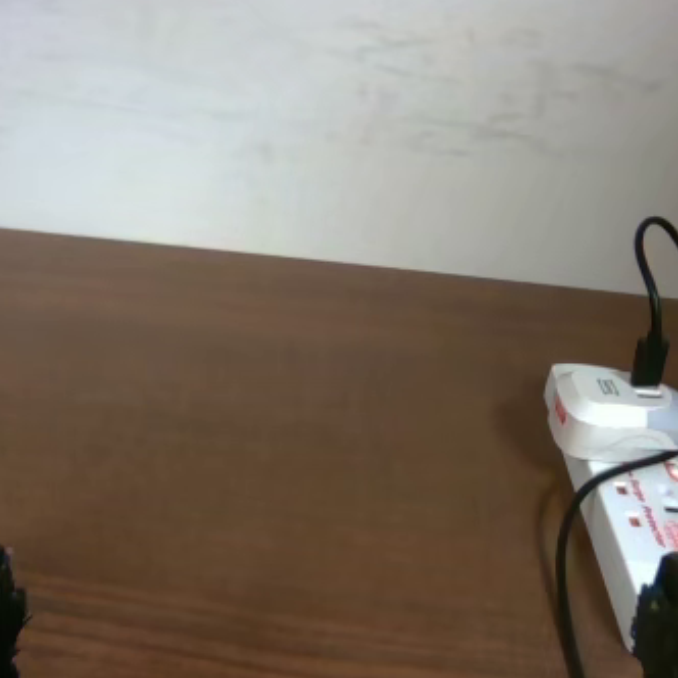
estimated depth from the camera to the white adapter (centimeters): 34.6
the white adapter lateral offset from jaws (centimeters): right by 14.5
